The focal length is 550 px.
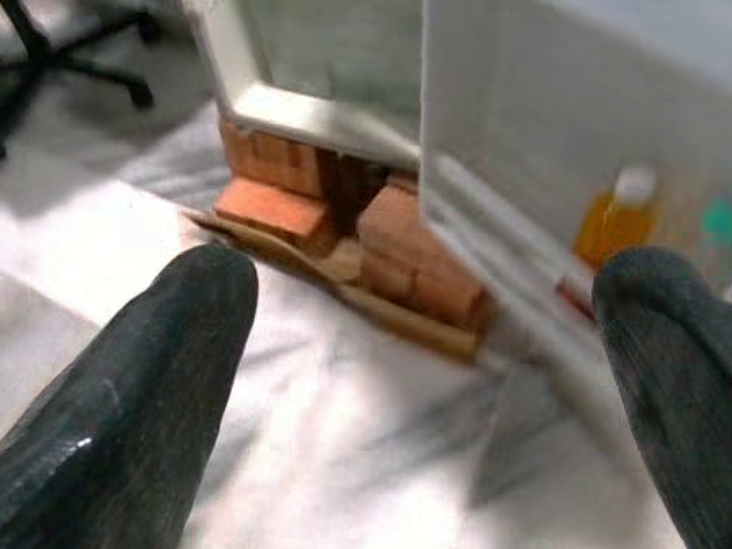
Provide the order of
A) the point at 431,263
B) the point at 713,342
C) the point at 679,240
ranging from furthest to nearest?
the point at 431,263 → the point at 679,240 → the point at 713,342

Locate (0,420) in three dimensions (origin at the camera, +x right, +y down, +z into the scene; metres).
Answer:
(-0.584, 0.232, 0.901)

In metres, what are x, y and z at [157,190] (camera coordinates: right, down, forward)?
(-0.447, -0.181, 1.177)

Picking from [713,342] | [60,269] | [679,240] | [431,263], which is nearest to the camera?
[713,342]

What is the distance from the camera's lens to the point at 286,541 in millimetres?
765

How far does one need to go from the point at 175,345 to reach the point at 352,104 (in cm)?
88.8

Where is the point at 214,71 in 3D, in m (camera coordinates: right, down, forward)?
(-0.243, -0.325, 0.869)

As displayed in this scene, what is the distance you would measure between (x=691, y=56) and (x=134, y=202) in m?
1.08

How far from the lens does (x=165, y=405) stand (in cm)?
6.7

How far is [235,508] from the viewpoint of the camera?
79.6 centimetres

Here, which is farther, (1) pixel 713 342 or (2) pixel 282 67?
(2) pixel 282 67

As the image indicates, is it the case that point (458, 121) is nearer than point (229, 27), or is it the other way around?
point (458, 121)

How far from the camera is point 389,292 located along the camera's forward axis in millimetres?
916

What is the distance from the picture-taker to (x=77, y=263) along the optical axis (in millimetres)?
1075

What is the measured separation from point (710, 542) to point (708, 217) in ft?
1.36

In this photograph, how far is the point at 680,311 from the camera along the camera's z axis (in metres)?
0.08

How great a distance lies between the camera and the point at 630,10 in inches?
14.57

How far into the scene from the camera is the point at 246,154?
3.361 ft

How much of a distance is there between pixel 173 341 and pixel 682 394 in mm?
69

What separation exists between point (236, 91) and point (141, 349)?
0.93 meters

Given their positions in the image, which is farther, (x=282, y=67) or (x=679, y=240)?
(x=282, y=67)

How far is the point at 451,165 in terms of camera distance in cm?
59.7

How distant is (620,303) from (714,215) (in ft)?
1.28
